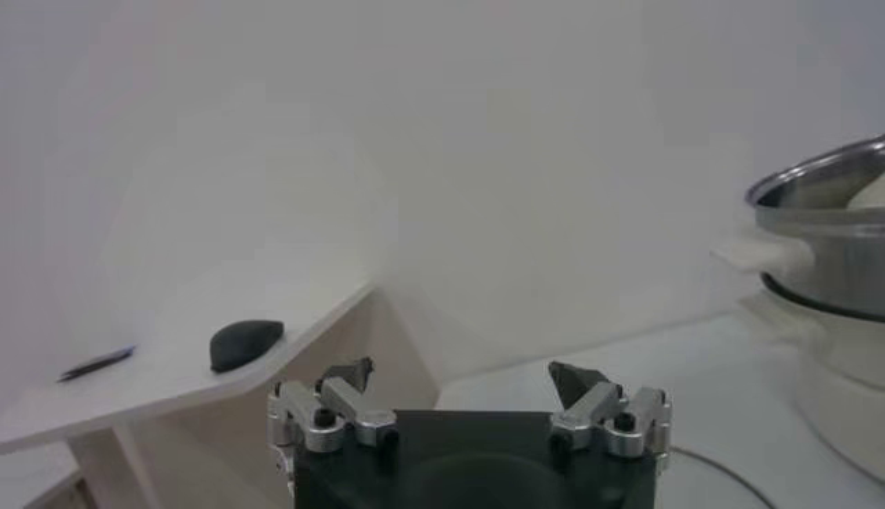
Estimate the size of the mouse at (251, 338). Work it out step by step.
Real size ~ 8.7 cm
Endpoints: (210, 356), (283, 325)
Apparent size = sqrt((283 - 210)**2 + (356 - 325)**2) = 79 px
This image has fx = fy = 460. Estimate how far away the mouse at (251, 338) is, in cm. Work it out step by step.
Distance = focal length * real size / apparent size = 460 * 8.7 / 79 = 50.7 cm
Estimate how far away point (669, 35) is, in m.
0.588
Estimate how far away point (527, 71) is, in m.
0.629
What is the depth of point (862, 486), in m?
0.343
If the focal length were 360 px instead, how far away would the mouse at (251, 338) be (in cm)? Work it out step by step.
Distance = focal length * real size / apparent size = 360 * 8.7 / 79 = 39.6 cm
